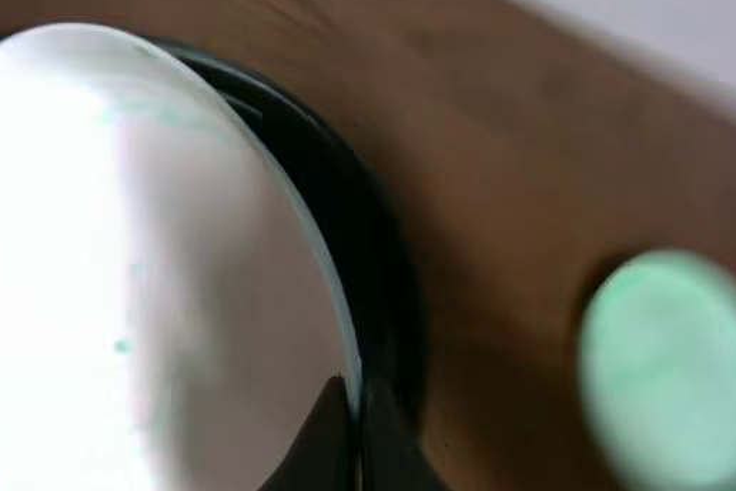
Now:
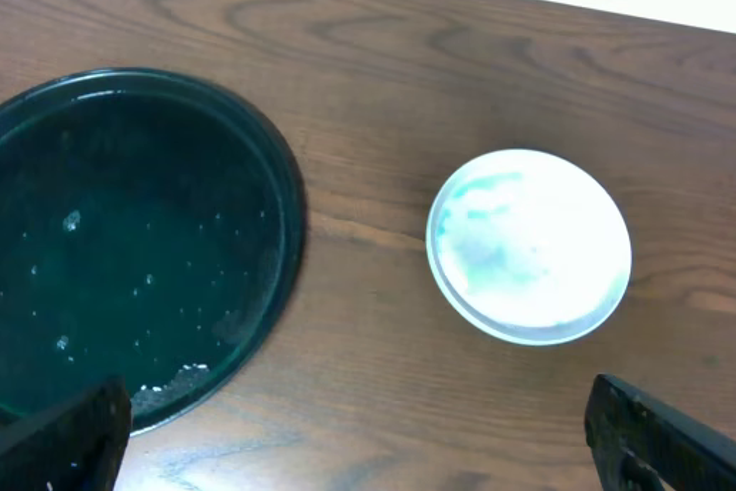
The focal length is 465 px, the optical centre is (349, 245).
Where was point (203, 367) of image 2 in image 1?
out of view
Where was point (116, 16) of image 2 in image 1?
out of view
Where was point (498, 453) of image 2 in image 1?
out of view
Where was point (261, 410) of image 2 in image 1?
out of view
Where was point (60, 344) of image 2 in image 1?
out of view
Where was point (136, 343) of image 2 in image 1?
out of view
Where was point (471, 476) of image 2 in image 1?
out of view
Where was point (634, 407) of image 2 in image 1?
on the gripper
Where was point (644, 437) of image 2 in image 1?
on the gripper
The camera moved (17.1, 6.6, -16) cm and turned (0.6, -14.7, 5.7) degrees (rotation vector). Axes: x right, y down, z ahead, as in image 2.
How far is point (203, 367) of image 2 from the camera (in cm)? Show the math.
Same point in image 1: out of view, so can't triangulate
Estimated depth ≈ 39.6 cm
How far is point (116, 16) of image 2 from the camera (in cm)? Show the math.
Same point in image 1: out of view, so can't triangulate
Estimated depth ≈ 52.6 cm
